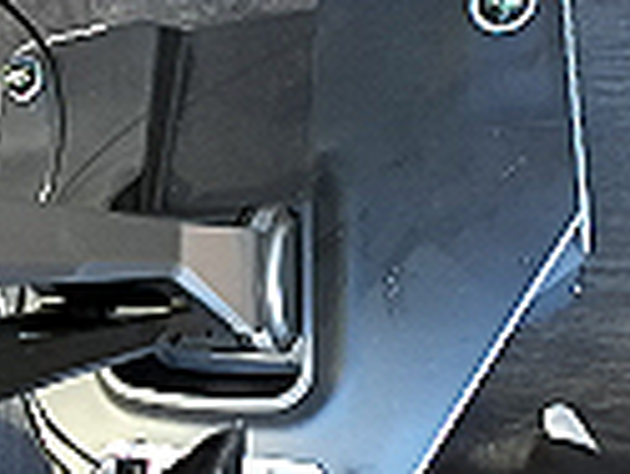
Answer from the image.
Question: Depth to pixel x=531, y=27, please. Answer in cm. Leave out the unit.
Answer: 39.7

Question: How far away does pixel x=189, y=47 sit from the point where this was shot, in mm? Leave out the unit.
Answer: 540

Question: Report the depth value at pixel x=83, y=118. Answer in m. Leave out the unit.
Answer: 0.510

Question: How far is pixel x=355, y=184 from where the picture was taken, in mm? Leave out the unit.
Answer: 413

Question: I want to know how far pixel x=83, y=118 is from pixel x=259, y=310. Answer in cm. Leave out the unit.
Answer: 35.3

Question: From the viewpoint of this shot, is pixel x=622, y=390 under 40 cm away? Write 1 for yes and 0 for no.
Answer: 0

